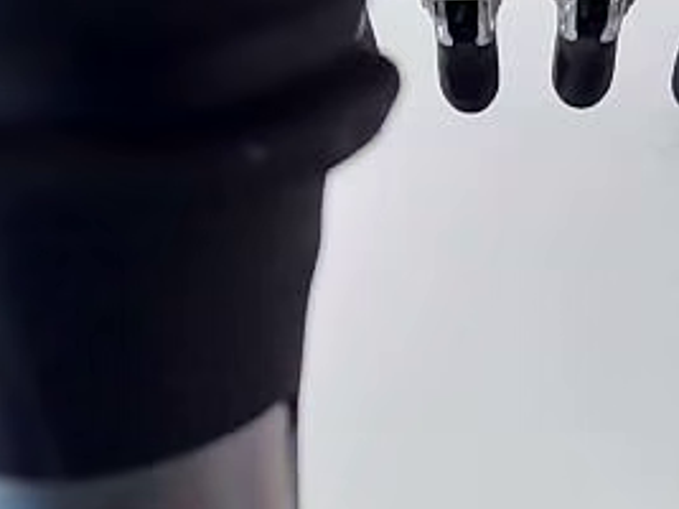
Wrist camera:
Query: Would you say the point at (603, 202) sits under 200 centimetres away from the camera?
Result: yes
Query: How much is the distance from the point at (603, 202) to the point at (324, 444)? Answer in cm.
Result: ~46.4 centimetres
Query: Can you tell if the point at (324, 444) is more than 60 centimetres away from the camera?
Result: yes
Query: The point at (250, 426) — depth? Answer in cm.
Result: ~6.9 centimetres
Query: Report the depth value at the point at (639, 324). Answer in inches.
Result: ~34.5 inches
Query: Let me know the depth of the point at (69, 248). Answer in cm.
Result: ~5.6 centimetres
